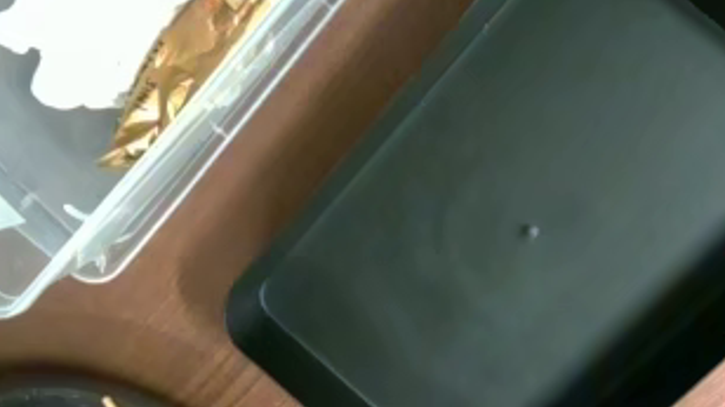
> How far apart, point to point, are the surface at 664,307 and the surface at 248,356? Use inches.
Taking depth into account, the surface at 664,307 and the surface at 248,356 are 8.3 inches apart.
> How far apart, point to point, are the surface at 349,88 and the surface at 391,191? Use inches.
Taking depth into account, the surface at 349,88 and the surface at 391,191 are 2.3 inches apart.
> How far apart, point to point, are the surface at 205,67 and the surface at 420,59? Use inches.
Taking depth into account, the surface at 205,67 and the surface at 420,59 are 4.3 inches apart.
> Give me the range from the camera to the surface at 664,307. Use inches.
The photo places the surface at 664,307 at a depth of 15.6 inches.
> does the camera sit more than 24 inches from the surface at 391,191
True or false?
false
